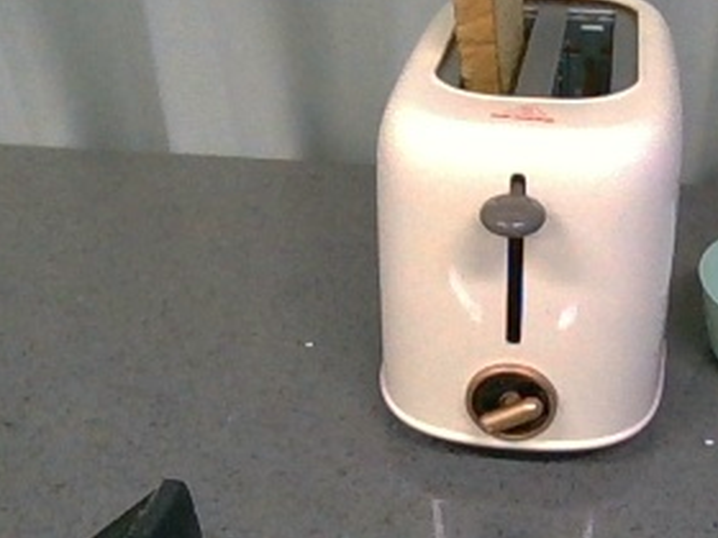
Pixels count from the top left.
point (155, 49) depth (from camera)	0.764 m
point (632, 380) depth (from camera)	0.436 m
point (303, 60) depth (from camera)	0.749 m
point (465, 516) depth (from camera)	0.440 m
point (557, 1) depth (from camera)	0.565 m
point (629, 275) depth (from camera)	0.405 m
